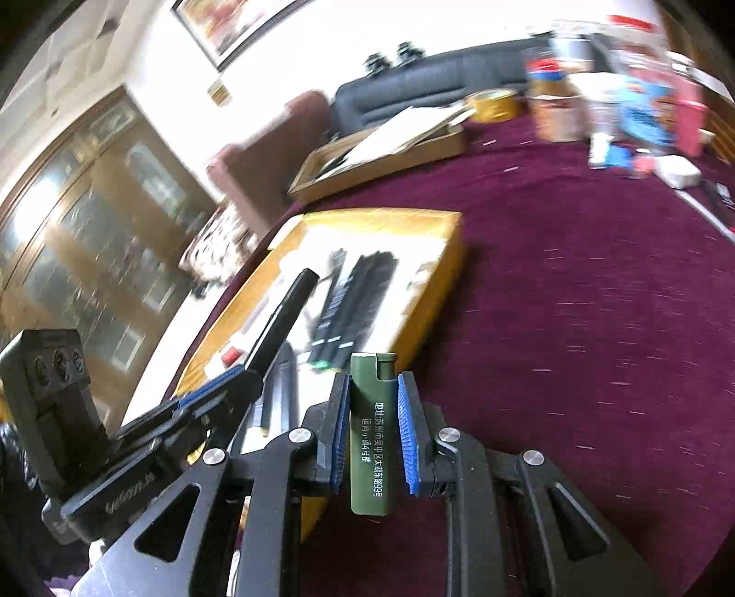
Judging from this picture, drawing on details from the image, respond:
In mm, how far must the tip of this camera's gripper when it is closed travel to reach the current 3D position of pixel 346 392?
25

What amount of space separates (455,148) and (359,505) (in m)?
0.444

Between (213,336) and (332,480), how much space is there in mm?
297

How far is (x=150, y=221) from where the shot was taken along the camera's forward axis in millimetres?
2160

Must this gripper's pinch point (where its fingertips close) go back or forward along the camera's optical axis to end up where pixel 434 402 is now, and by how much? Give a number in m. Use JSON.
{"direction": "forward", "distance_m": 0.059}

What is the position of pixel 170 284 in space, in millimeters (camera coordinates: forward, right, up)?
(2451, -2108, 278)

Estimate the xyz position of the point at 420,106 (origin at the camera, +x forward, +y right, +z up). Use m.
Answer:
(1.164, 0.265, 1.056)

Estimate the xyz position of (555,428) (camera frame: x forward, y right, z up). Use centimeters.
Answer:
(13.8, 11.8, -7.5)

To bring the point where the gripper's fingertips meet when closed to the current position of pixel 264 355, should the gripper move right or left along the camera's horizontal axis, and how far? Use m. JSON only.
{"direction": "left", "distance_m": 0.060}

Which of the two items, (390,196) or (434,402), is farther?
(390,196)

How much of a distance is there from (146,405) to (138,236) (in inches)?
64.99

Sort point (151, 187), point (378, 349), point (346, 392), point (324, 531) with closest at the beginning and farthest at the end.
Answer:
point (346, 392)
point (324, 531)
point (378, 349)
point (151, 187)

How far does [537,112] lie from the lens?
287 millimetres

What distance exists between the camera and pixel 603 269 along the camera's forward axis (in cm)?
17.8

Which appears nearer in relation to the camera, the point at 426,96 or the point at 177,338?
the point at 426,96

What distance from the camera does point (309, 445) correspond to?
2.98 inches

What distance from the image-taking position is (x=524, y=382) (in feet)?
0.545

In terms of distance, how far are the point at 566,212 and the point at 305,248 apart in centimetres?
32.3

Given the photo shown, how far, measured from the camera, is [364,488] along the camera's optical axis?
0.106 m

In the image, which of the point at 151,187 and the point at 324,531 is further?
the point at 151,187

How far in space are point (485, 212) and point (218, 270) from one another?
2.041 meters

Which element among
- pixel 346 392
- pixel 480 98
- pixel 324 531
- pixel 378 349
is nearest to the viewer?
pixel 346 392

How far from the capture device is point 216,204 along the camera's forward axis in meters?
2.817

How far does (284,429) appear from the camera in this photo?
0.710 ft

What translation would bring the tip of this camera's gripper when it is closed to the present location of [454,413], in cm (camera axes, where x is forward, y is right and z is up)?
(4.8, 5.7, -3.4)

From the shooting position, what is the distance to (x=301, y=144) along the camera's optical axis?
4.566 ft

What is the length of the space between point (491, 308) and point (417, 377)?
0.264 feet
